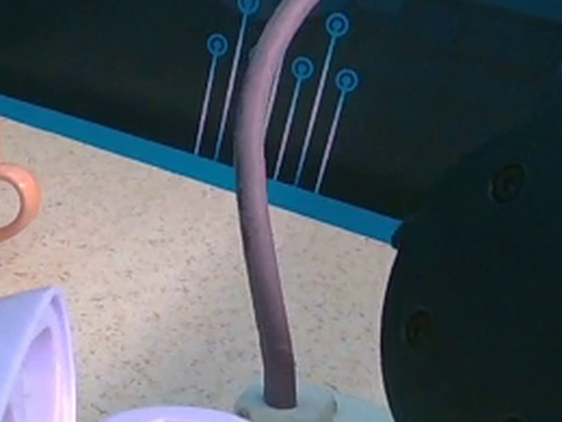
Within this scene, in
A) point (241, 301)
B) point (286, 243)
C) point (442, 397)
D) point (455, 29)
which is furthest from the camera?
point (455, 29)

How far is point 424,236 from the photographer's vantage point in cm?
14.4

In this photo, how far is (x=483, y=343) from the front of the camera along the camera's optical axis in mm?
128

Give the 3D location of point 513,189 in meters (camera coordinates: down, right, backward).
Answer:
(-0.003, 0.034, -0.130)

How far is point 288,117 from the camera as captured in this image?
0.706 m

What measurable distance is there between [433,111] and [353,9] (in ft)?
0.321

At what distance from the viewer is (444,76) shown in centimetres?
65.9

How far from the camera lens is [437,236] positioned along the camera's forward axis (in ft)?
0.464

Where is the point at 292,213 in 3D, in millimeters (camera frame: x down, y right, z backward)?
(2, 7, -652)

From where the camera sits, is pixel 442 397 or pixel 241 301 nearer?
pixel 442 397

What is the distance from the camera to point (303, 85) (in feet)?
2.275

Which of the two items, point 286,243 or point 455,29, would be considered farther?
point 455,29

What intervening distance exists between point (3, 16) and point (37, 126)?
103mm

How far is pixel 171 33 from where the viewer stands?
0.711m

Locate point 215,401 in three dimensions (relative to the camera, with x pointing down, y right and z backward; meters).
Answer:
(0.097, -0.034, -0.422)

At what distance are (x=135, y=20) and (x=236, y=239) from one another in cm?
23.9

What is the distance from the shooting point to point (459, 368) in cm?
13.1

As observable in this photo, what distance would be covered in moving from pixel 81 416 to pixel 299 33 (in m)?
0.392

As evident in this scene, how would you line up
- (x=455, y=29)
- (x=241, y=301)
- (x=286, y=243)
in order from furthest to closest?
(x=455, y=29), (x=286, y=243), (x=241, y=301)

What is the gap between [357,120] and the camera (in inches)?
27.14

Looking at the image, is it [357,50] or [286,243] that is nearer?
[286,243]

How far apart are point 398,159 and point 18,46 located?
1.165ft

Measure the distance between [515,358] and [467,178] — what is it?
31 mm
